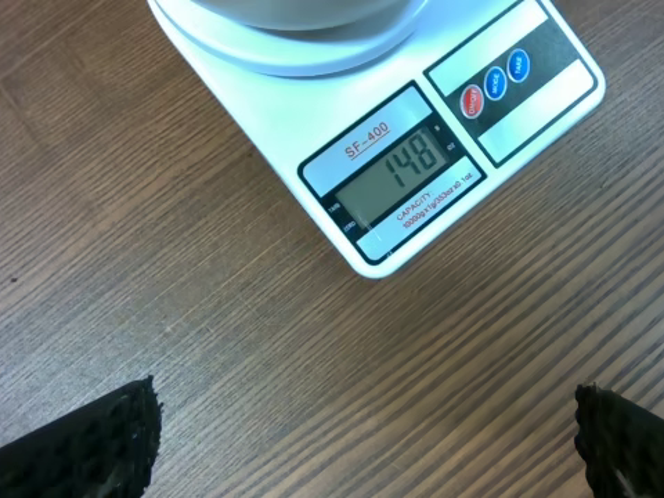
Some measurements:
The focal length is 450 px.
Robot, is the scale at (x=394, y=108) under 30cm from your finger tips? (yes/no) yes
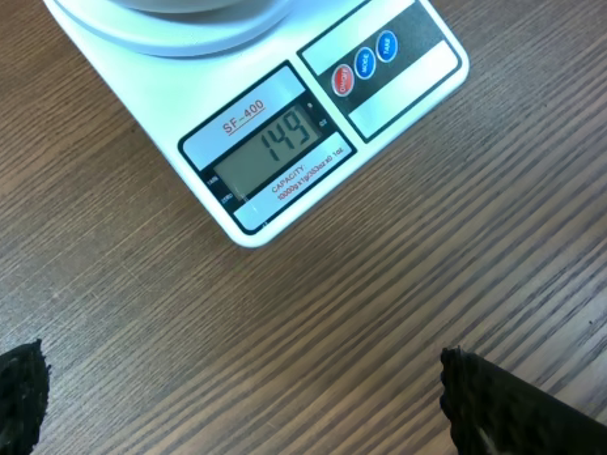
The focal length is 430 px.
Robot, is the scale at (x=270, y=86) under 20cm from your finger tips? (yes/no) yes
